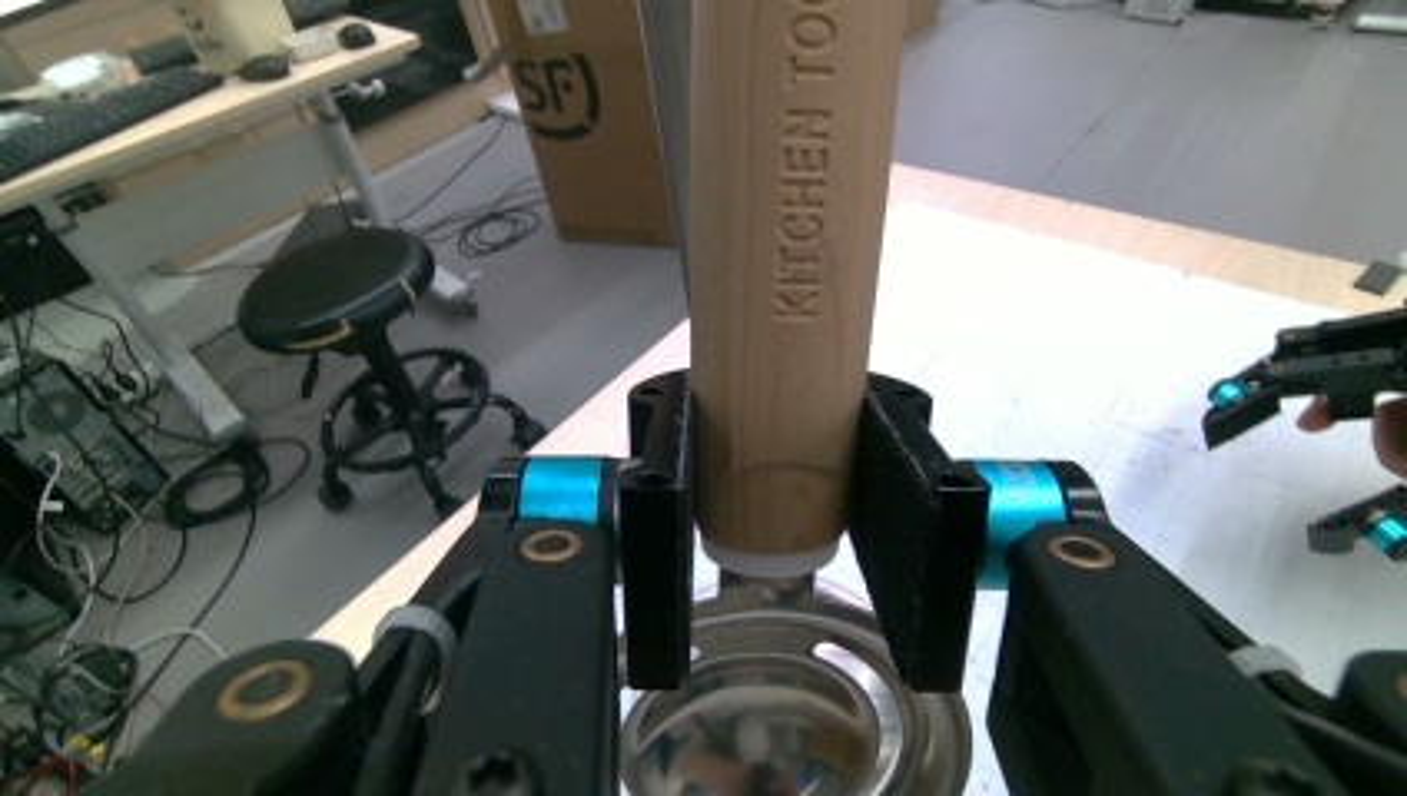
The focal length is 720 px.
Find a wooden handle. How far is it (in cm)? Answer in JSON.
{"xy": [794, 58], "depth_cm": 8.1}
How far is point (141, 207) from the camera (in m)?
1.575
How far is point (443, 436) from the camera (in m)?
1.361
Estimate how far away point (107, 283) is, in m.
1.545
